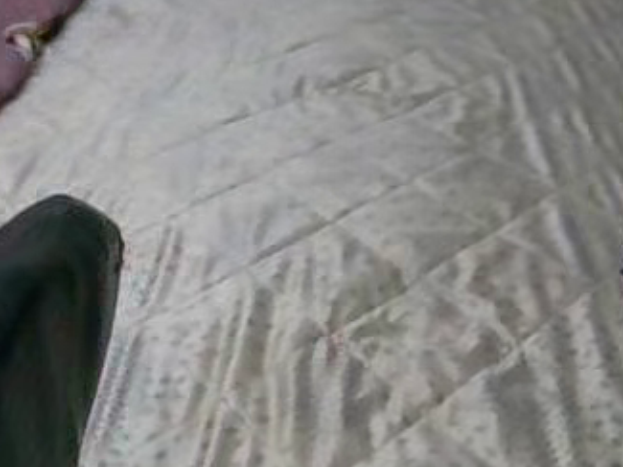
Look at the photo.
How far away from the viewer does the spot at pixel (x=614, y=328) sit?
0.579 m
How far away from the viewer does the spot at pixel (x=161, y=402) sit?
0.521 m
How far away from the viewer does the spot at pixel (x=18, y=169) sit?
0.729 m
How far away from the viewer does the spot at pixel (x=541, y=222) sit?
0.675 m
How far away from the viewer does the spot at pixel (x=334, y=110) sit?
0.818 m
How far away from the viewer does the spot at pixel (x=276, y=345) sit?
0.562 m
